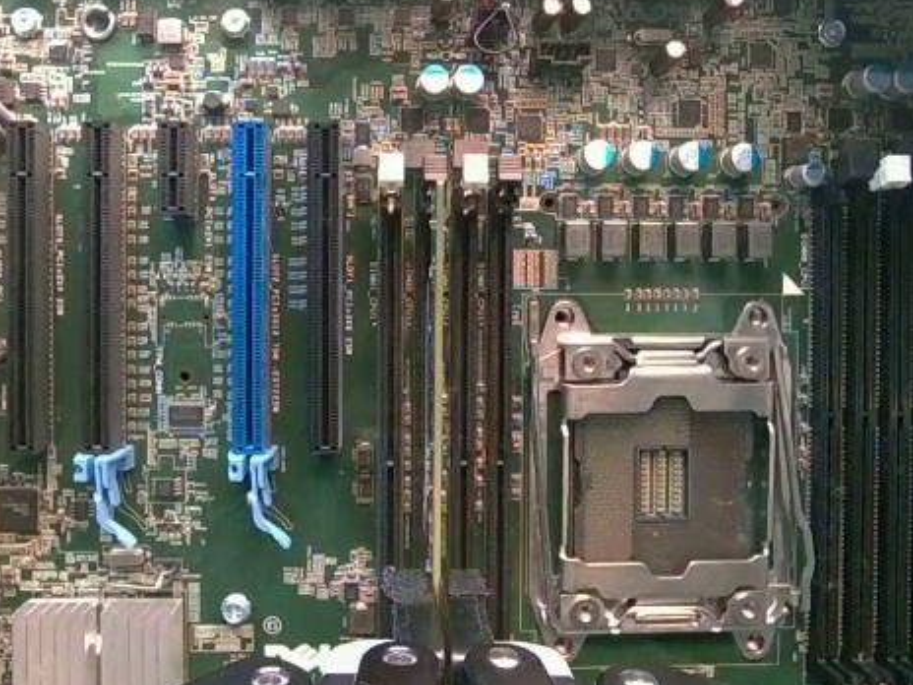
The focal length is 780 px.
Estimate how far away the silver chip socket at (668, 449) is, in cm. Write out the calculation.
True size ~ 8.5 cm
Edge pixels: (665, 632), (671, 333)
Size in pixels = sqrt((671 - 665)**2 + (632 - 333)**2) = 299 px
Depth = focal length * true size / size in pixels = 780 * 8.5 / 299 = 22.2 cm
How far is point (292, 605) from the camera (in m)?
0.22
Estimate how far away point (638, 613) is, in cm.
21.9
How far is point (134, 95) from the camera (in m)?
0.22
